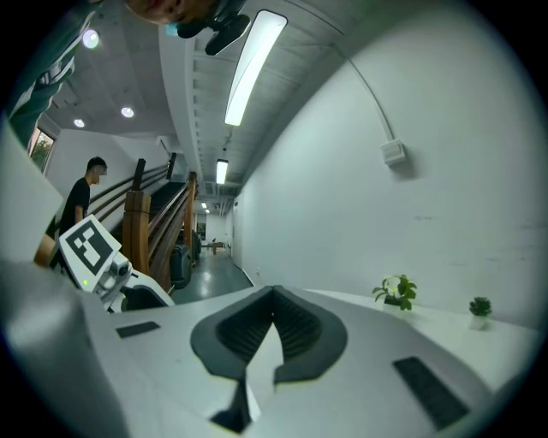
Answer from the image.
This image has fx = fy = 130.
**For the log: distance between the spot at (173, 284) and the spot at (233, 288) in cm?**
101 cm

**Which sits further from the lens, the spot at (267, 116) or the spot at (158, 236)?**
the spot at (267, 116)

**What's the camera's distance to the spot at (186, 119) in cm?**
117 cm

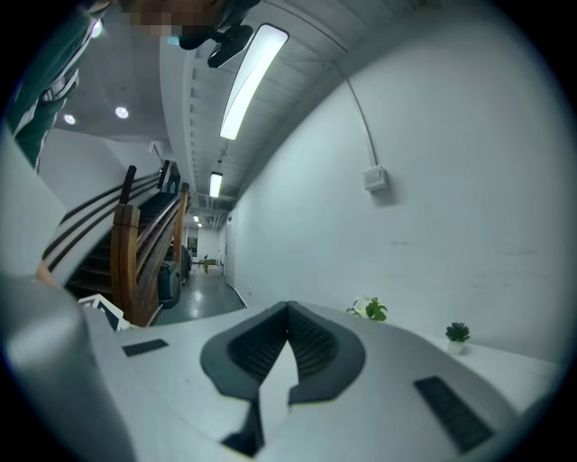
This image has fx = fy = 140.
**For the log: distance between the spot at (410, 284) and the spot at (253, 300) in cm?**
176 cm

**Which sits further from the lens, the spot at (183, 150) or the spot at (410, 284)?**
the spot at (183, 150)

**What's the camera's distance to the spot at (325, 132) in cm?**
78 cm

